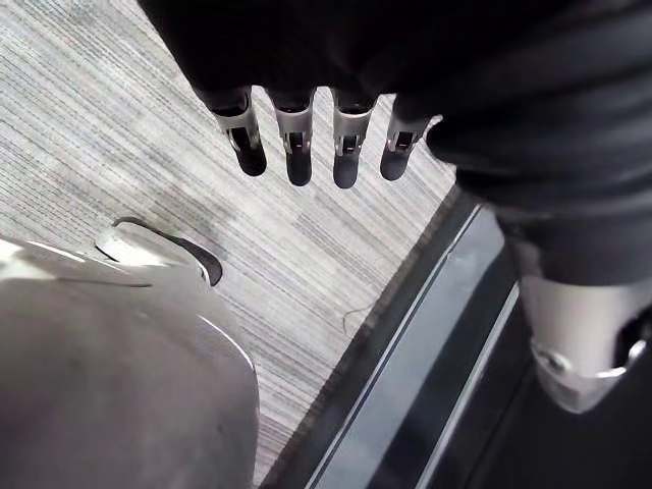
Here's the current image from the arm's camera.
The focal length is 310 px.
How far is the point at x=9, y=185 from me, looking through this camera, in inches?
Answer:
Its depth is about 17in.
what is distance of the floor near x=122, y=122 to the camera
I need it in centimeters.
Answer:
The floor near x=122, y=122 sits about 49cm away.
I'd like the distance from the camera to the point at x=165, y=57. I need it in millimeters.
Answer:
Close to 505mm.
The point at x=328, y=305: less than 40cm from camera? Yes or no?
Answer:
no
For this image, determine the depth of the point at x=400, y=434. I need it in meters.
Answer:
Maybe 0.54m.
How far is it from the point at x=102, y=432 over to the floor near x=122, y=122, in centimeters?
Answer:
Somewhere around 54cm.
